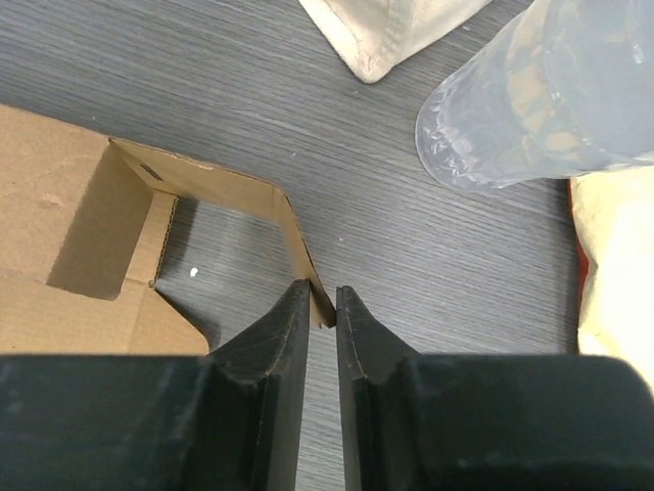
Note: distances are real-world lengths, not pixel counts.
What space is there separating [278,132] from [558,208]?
0.554 feet

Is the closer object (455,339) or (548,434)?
(548,434)

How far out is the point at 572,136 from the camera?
124 millimetres

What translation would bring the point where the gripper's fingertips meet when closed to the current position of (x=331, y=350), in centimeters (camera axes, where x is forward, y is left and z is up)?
(7.4, -0.4, -4.1)

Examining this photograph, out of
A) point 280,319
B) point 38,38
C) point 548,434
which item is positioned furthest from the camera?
point 38,38

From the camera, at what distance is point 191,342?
8.29 inches

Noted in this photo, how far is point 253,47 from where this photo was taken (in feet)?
0.706

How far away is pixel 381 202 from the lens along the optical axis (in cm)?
22.4

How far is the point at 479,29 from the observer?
0.228 metres

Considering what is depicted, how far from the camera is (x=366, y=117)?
22.2 cm

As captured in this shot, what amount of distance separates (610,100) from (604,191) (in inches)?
5.08

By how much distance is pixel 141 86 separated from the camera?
21.0 cm

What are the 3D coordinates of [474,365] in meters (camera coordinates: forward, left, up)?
(0.035, -0.013, -0.010)

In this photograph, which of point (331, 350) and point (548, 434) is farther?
point (331, 350)

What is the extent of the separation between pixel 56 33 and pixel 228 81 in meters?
0.090

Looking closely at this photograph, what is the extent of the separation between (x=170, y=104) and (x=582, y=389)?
0.224m

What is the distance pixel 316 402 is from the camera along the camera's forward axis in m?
0.223

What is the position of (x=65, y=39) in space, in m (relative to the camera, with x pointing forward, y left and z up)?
(0.205, 0.136, 0.107)

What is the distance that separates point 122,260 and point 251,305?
0.078 meters

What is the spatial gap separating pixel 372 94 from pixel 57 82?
6.53 inches

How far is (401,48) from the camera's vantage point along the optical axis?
0.196m

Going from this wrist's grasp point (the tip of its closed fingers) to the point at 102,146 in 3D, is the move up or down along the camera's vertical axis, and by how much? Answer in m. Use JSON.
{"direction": "up", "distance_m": 0.049}

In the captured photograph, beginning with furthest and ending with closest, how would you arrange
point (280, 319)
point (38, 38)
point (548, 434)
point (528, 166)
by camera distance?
point (38, 38)
point (528, 166)
point (280, 319)
point (548, 434)

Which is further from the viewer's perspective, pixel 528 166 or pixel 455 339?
pixel 455 339

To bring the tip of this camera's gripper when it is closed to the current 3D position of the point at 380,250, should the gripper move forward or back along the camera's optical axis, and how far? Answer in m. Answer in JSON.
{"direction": "forward", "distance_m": 0.075}

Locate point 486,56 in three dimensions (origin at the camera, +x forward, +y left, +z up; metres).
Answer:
(0.157, -0.063, 0.074)

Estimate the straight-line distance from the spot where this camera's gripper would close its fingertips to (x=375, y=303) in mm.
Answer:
82
